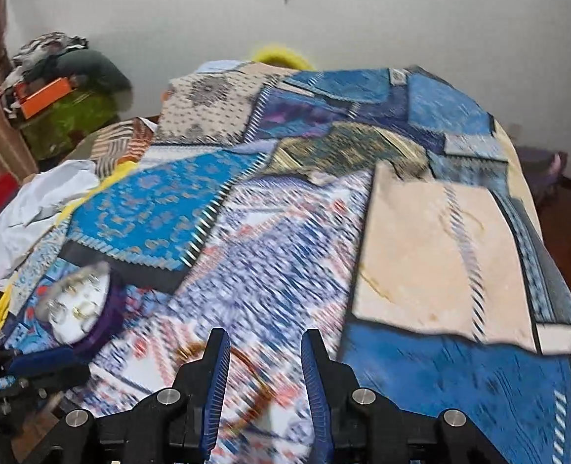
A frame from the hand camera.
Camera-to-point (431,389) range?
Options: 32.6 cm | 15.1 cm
15.1 cm
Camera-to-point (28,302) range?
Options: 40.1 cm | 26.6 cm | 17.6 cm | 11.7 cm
26.6 cm
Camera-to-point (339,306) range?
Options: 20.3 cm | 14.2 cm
20.3 cm
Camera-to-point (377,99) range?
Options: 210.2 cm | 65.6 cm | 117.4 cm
65.6 cm
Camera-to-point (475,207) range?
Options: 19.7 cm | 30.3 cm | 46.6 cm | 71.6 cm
30.3 cm
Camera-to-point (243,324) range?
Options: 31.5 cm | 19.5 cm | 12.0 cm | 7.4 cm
19.5 cm
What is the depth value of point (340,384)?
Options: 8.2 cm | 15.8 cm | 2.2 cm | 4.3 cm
8.2 cm
